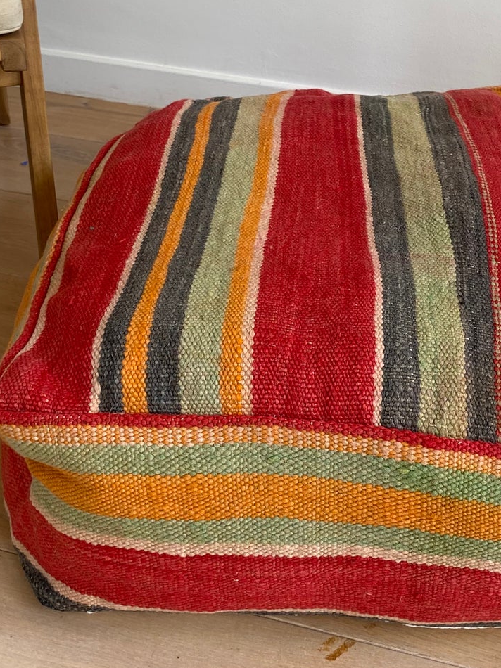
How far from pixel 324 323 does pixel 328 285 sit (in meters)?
0.05

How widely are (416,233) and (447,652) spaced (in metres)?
0.39

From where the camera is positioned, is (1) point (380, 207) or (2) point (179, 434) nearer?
(2) point (179, 434)

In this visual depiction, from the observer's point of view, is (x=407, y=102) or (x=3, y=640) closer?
(x=3, y=640)

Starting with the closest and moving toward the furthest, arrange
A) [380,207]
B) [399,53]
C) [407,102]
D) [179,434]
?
[179,434], [380,207], [407,102], [399,53]

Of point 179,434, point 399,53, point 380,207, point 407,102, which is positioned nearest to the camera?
point 179,434

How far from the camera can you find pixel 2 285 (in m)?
1.49

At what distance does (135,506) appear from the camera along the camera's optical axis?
91cm

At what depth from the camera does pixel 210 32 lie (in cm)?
189

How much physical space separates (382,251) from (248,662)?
1.28ft

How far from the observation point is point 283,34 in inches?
72.3

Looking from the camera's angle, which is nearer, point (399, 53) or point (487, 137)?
point (487, 137)

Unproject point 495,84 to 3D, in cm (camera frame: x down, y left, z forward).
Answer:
(-44, -43, 176)

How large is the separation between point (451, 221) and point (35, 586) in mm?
525

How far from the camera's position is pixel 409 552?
91 centimetres

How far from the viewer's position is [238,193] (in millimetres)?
1082

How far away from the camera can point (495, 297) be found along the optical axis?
92cm

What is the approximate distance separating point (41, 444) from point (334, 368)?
25 centimetres

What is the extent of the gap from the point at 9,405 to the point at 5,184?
0.92 m

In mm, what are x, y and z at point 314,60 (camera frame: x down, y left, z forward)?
(-496, -114, 1839)

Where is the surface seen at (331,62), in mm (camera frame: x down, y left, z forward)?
(-490, -144, 1830)

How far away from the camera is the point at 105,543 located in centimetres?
93

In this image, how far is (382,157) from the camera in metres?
1.14
